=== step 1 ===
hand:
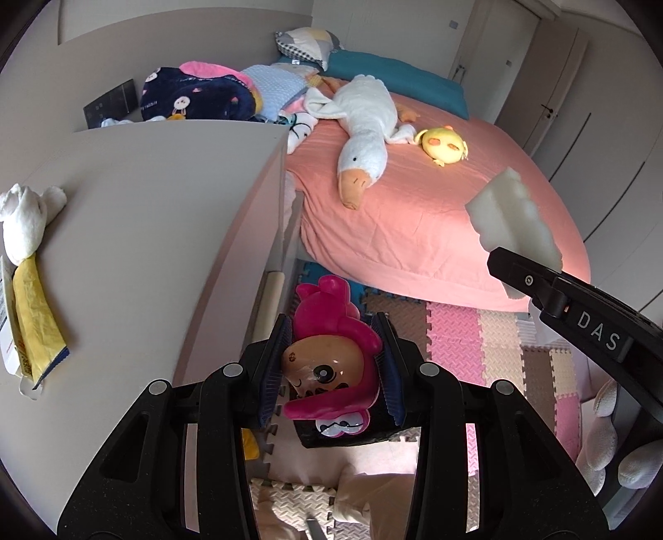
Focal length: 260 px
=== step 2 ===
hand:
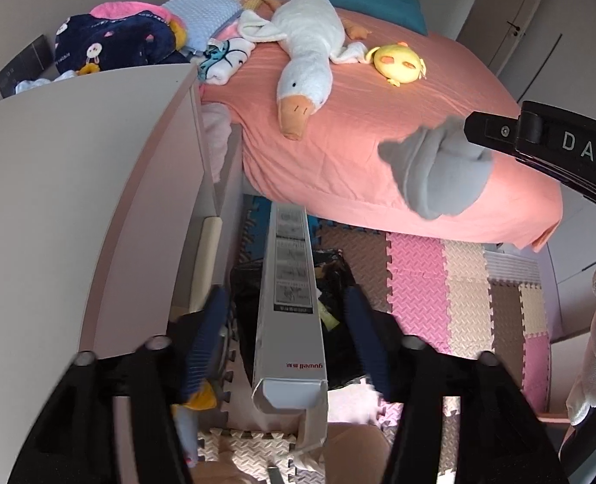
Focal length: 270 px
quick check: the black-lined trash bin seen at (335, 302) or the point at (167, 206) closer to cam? the point at (167, 206)
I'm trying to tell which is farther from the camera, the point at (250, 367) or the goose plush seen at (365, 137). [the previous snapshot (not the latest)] the goose plush seen at (365, 137)
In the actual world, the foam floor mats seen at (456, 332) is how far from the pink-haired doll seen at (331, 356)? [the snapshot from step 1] roughly 42.5 inches
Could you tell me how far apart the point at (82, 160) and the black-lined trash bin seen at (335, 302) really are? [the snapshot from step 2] roughly 31.5 inches
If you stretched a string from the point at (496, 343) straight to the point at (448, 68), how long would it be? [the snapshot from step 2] roughly 53.8 inches
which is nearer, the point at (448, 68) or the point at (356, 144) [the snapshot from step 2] the point at (356, 144)
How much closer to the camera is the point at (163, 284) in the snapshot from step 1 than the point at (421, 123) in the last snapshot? 21.9 inches
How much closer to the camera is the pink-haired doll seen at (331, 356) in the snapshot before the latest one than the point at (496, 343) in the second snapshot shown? 32.9 inches
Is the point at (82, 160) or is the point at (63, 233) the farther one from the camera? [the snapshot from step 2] the point at (82, 160)
